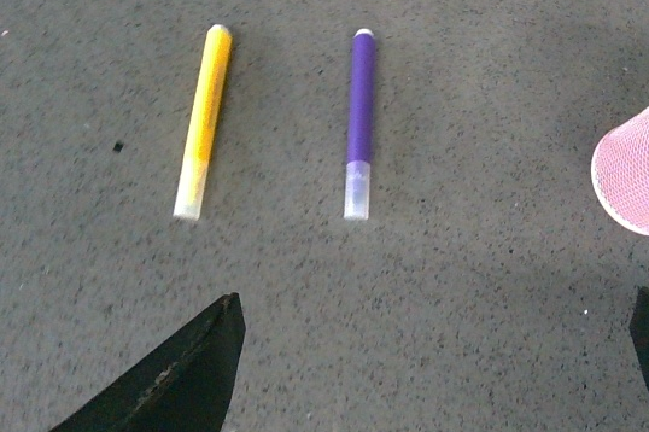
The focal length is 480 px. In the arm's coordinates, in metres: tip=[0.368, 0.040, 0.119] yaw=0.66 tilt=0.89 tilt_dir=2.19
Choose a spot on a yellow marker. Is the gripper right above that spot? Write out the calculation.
Yellow marker: at (203, 121)
Going straight down, the gripper lands at: (375, 363)
Offset right in the image ≈ -0.114 m
Offset up in the image ≈ 0.142 m
Image right, in the arm's axes = (cos(yaw), sin(yaw)) = (cos(0.66), sin(0.66)) = (0.790, 0.613)
Image up, in the arm's axes = (-sin(yaw), cos(yaw)) = (-0.613, 0.790)
Move = offset right × image right + offset up × image up = -0.114 × (0.790, 0.613) + 0.142 × (-0.613, 0.790) = (-0.177, 0.042) m
Goal = tip + move = (0.368, 0.040) + (-0.177, 0.042) = (0.191, 0.082) m
Length of the move = √((-0.177)² + 0.042²) = 0.182 m
Lined up (within 0.02 m)? 0.182 ≥ 0.02, so no
